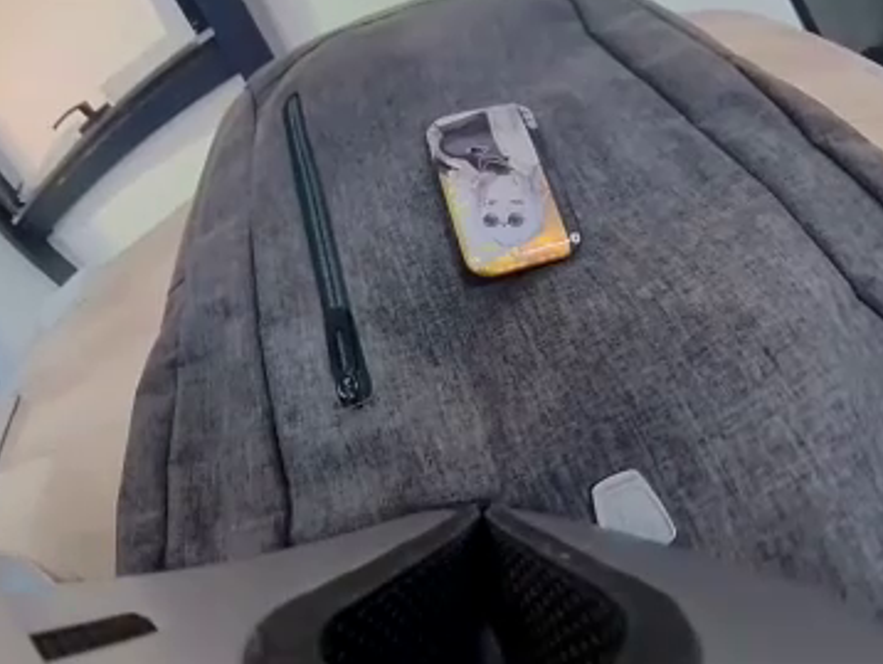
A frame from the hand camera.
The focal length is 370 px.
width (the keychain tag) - 3.9 cm
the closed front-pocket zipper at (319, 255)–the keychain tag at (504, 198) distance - 7.9 cm
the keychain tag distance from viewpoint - 13.2 cm
